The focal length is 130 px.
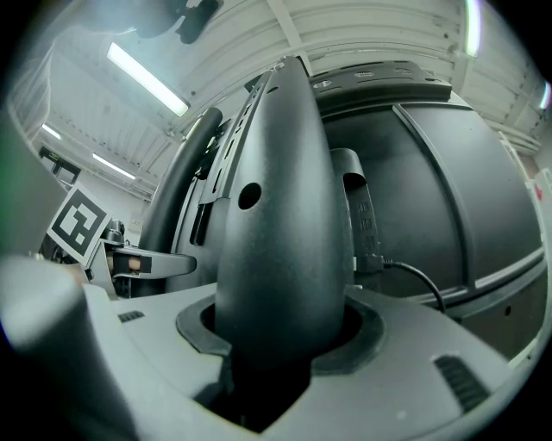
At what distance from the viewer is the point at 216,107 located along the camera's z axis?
4.109 ft

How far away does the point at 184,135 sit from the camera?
5.264ft

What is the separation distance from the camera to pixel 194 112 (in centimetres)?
127.2

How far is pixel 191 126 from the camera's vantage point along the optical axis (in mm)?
1468
